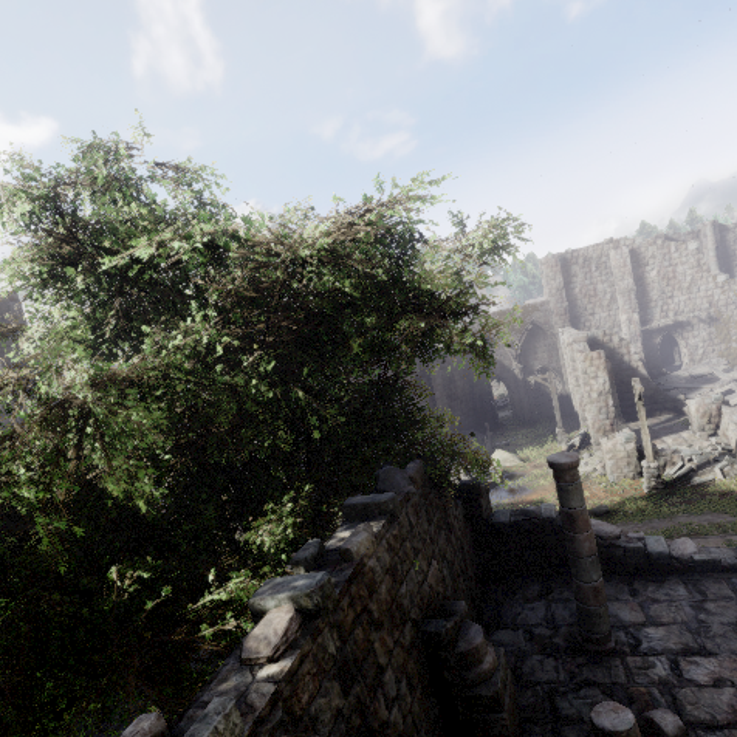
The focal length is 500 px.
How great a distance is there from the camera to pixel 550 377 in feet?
99.3

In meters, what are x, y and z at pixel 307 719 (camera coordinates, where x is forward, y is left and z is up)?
(4.28, 0.54, -3.08)

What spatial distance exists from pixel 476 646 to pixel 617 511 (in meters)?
14.2

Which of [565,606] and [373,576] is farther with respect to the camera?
[565,606]

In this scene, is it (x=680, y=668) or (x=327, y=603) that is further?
(x=680, y=668)

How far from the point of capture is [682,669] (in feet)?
28.8

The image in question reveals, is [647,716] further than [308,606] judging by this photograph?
Yes

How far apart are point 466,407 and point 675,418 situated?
16.1 meters

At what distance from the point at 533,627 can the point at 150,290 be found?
1046 cm

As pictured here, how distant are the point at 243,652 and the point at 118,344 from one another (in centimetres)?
669

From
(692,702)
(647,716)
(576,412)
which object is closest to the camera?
(647,716)

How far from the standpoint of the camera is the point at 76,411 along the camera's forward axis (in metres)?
6.49

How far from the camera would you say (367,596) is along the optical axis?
19.4 feet

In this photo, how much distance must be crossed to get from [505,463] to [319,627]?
85.6 feet

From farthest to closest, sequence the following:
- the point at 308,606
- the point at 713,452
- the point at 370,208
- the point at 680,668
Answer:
the point at 713,452 → the point at 680,668 → the point at 370,208 → the point at 308,606

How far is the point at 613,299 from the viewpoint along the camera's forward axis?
39.6 m

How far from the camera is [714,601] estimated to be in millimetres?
10307

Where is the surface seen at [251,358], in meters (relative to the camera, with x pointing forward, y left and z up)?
(6.89, 1.62, 0.13)

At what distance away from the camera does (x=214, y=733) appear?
10.9 feet

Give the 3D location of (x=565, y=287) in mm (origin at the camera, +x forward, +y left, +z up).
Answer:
(40544, -16170, 6627)

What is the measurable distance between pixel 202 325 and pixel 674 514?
18699 millimetres

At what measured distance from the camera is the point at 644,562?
11668 millimetres

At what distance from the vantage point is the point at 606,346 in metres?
31.1
